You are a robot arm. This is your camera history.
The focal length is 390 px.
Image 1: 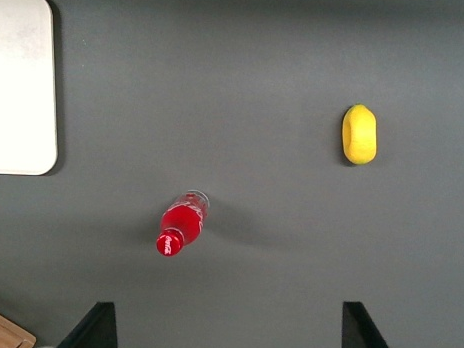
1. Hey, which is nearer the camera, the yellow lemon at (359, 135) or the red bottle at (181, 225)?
red bottle
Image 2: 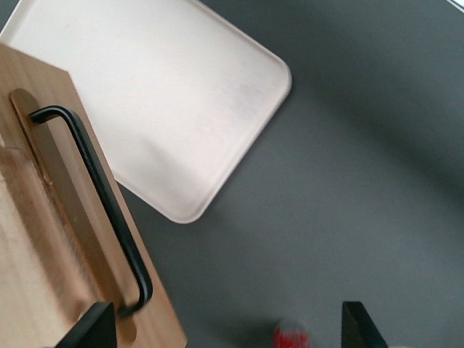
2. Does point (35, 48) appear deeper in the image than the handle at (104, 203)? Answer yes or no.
Yes
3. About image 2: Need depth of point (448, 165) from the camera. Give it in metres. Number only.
0.511
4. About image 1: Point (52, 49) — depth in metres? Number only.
0.585
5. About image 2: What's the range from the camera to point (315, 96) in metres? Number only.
0.525
